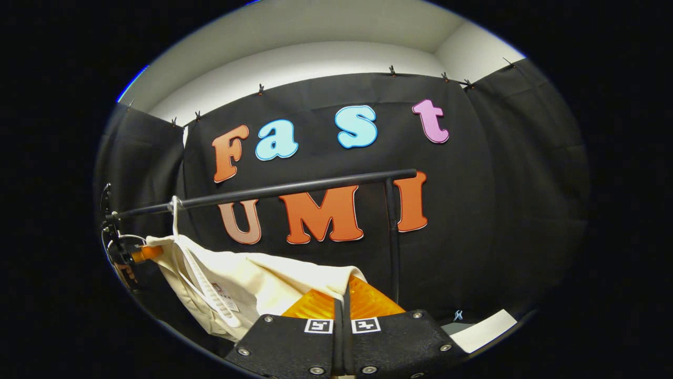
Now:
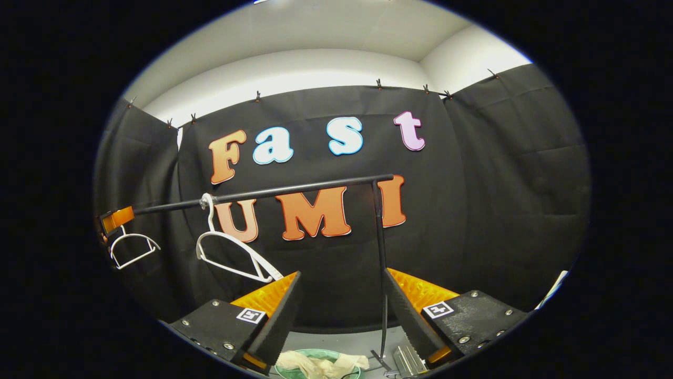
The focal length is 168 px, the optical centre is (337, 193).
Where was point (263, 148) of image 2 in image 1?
[266, 143]
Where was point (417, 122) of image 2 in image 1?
[439, 111]
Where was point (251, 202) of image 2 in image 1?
[253, 202]
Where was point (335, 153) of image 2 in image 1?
[345, 146]
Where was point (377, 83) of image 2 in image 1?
[390, 70]
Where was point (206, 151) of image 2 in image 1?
[210, 149]
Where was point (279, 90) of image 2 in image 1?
[283, 82]
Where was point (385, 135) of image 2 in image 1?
[403, 125]
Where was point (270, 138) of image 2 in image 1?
[273, 131]
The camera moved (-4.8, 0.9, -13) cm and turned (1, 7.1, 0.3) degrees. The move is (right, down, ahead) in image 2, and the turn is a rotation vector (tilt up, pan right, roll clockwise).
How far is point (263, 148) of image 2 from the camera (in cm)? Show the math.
In image 1: (266, 143)
Lens distortion: too large to triangulate
Depth: about 92.0 cm
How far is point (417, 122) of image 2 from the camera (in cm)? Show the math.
In image 1: (439, 111)
Lens distortion: too large to triangulate
Depth: about 97.8 cm
